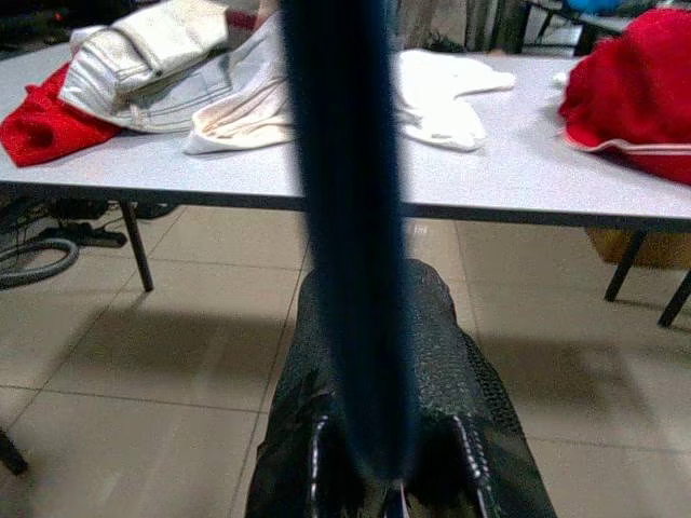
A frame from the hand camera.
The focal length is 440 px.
Q: Let me know the depth of the spot at [456, 359].
A: 6.5cm
Q: Range to the spot at [197, 133]?
A: 48.4cm
Q: I want to know how far the spot at [49, 399] is from the camera.
A: 101.4cm
Q: Which object lies further away from the lens, the spot at [431, 89] or the spot at [541, 185]?
A: the spot at [431, 89]
Q: I want to know how far the spot at [246, 28] is from the camera.
A: 51.0cm
